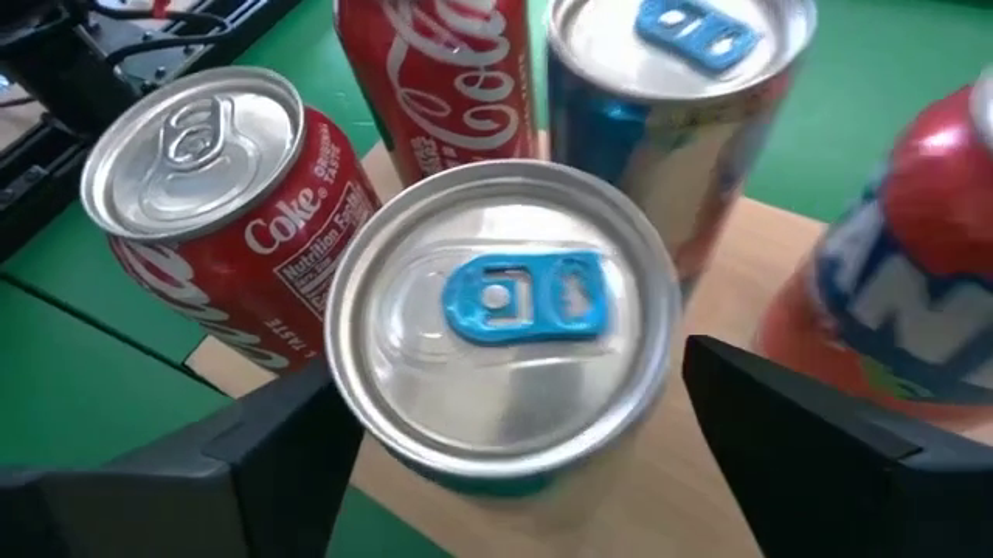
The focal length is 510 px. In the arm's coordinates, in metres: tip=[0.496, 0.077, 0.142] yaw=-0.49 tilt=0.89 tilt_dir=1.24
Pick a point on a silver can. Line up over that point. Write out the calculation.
Silver can: at (505, 310)
Spot straight below the gripper: (545, 365)
Offset right in the picture ≈ -0.003 m
Offset up in the picture ≈ -0.003 m
Picture right, in the arm's axes = (cos(yaw), sin(yaw)) = (cos(-0.49), sin(-0.49)) = (0.882, -0.471)
Picture up, in the arm's axes = (-sin(yaw), cos(yaw)) = (0.471, 0.882)
Move = offset right * picture right + offset up * picture up = -0.003 * (0.882, -0.471) + (-0.003) * (0.471, 0.882) = (-0.004, -0.001) m
Target = tip + move = (0.496, 0.077) + (-0.004, -0.001) = (0.492, 0.076) m
Distance to move = sqrt((-0.004)^2 + (-0.001)^2) = 0.004 m
Lined up before the move (within 0.02 m)? 0.004 < 0.02, so yes
